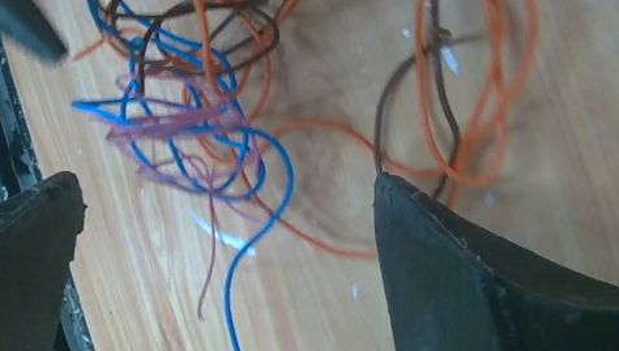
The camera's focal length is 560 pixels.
Find the depth of pixel (600, 123). Measure in cm. Reply in plain English.
Answer: Roughly 14 cm from the viewpoint.
What distance separates pixel (442, 60) from the camera? Measure in cm. Reply in plain English.
Answer: Roughly 15 cm.
Which is nearer in depth, pixel (391, 33) or pixel (20, 283)? Reply in plain English.
Answer: That's pixel (20, 283).
how far behind pixel (509, 295), depth-wise, is pixel (345, 35)? Measure in cm. Reply in plain English.
Answer: Estimated 9 cm.
